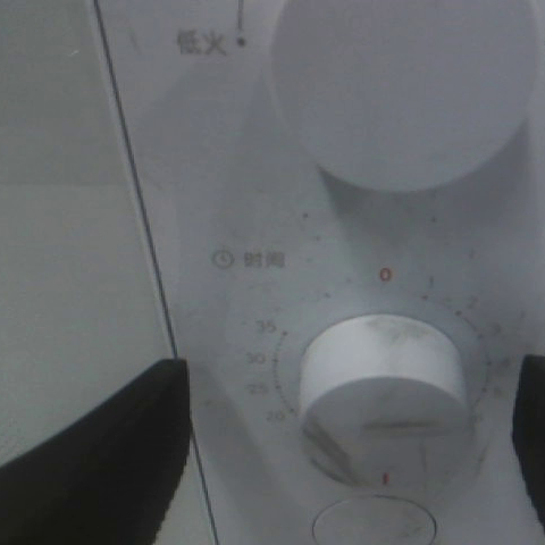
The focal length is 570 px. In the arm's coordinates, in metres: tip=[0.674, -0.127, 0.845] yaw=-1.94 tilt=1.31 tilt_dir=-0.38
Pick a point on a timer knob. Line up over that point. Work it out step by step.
Timer knob: pixel (382, 391)
Spot straight below the gripper: (354, 398)
Gap right in the image ≈ 0.005 m
Gap up in the image ≈ -0.005 m
Image right, in the arm's axes = (cos(yaw), sin(yaw)) = (cos(-1.94), sin(-1.94)) = (-0.361, -0.933)
Image up, in the arm's axes = (-sin(yaw), cos(yaw)) = (0.933, -0.361)
Move = gap right · image right + gap up · image up = 0.005 · (-0.361, -0.933) + (-0.005) · (0.933, -0.361) = (-0.006, -0.003) m
Target = tip + move = (0.674, -0.127) + (-0.006, -0.003) = (0.668, -0.130) m
Length of the move = √((-0.006)² + (-0.003)²) = 0.007 m
Lined up already (within 0.02 m)? 0.007 < 0.02, so yes
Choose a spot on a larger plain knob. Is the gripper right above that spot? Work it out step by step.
Larger plain knob: pixel (405, 84)
Spot straight below the gripper: (354, 398)
Gap right in the image ≈ 0.005 m
Gap up in the image ≈ -0.004 m
Image right, in the arm's axes = (cos(yaw), sin(yaw)) = (cos(-1.94), sin(-1.94)) = (-0.361, -0.933)
Image up, in the arm's axes = (-sin(yaw), cos(yaw)) = (0.933, -0.361)
Move = gap right · image right + gap up · image up = 0.005 · (-0.361, -0.933) + (-0.004) · (0.933, -0.361) = (-0.006, -0.003) m
Target = tip + move = (0.674, -0.127) + (-0.006, -0.003) = (0.668, -0.130) m
Length of the move = √((-0.006)² + (-0.003)²) = 0.007 m
Lined up (within 0.02 m)? 0.007 < 0.02, so yes
